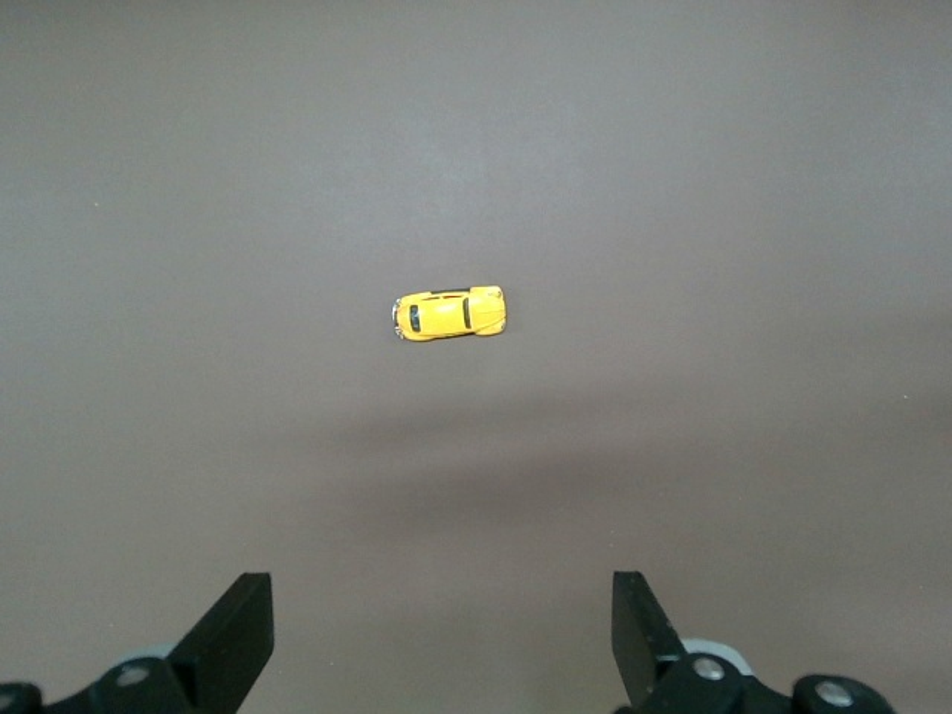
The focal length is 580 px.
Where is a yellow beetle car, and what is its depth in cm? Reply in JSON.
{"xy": [467, 311], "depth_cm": 55.4}
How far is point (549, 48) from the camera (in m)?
0.537
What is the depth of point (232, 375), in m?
0.580
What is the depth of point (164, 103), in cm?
53.8
